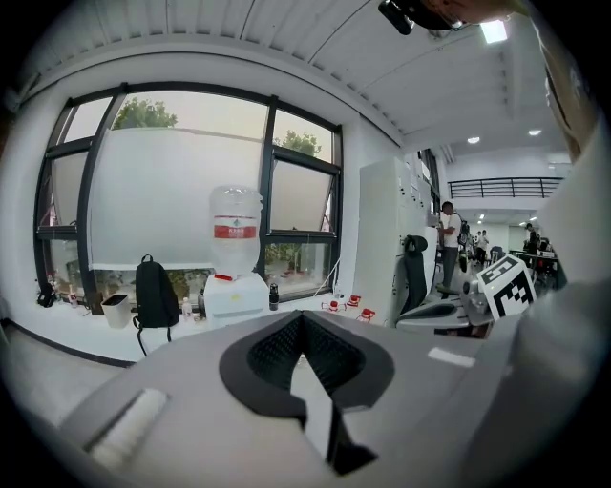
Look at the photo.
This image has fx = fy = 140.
Please tell me the depth of the dispenser at (235, 295) as seen from the camera. [cm] 59.0
Let me know the depth of the point at (394, 236). [cm] 112.1
How much farther from the camera is the point at (366, 154) than the point at (377, 275)? [cm] 24.0
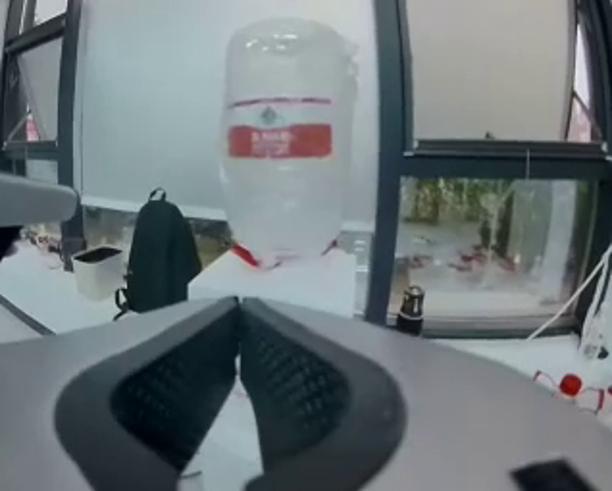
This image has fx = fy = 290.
Please tell me the depth of the point at (497, 101) as seen from the camera. [cm] 94.4
Let me know the depth of the point at (139, 183). [cm] 127.5
How much farther from the camera is the point at (447, 249) than the bottle at (283, 131)? [cm] 73.0
